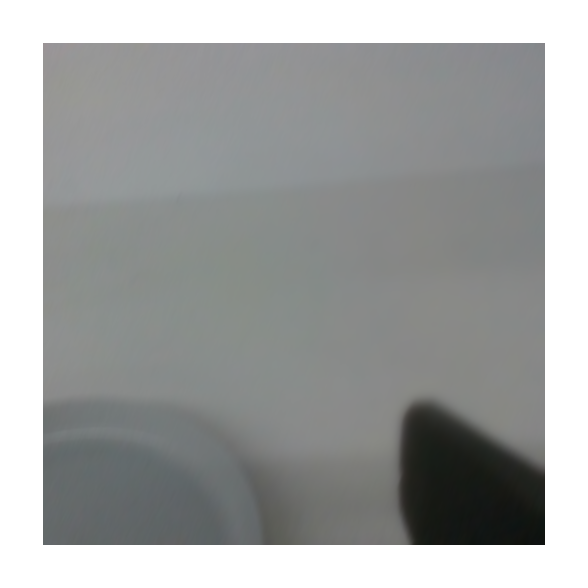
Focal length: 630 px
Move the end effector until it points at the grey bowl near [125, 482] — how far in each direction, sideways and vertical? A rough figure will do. 2 inches left, 5 inches down.
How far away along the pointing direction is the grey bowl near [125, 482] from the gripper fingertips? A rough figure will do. 6 inches.
